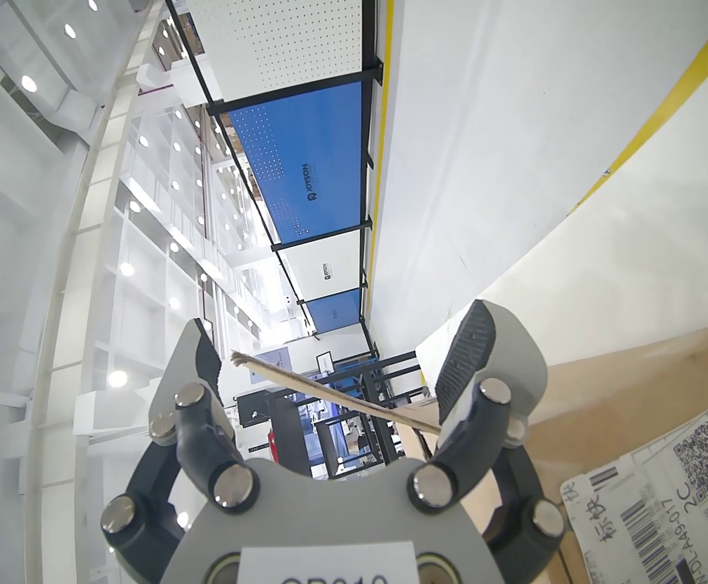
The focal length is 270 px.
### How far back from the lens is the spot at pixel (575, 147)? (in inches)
approximately 28.1 in

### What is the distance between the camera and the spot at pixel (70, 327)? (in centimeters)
approximately 287.9 cm

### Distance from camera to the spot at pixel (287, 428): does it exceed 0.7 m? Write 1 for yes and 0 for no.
1

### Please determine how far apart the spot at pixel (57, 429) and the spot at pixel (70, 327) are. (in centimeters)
approximately 108.0 cm

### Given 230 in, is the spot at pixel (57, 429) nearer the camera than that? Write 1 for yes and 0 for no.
1

